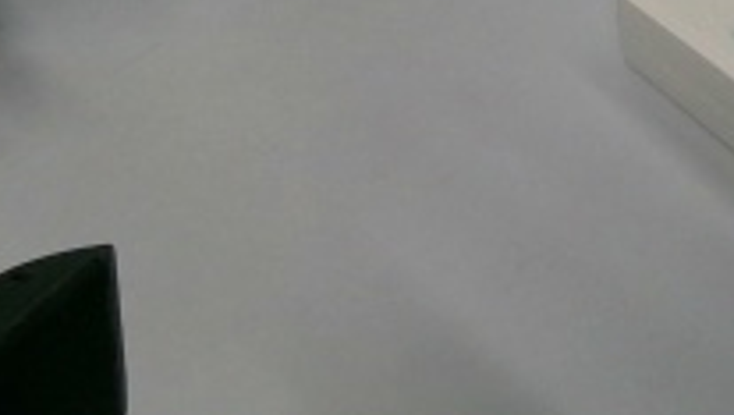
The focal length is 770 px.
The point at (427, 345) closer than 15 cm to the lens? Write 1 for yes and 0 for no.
0

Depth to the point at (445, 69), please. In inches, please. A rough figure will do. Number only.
10

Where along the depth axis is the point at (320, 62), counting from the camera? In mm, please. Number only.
276

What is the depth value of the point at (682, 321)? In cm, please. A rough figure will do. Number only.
18

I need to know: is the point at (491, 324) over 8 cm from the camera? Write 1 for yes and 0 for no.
1

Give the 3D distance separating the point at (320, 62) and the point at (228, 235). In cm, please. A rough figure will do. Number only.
7

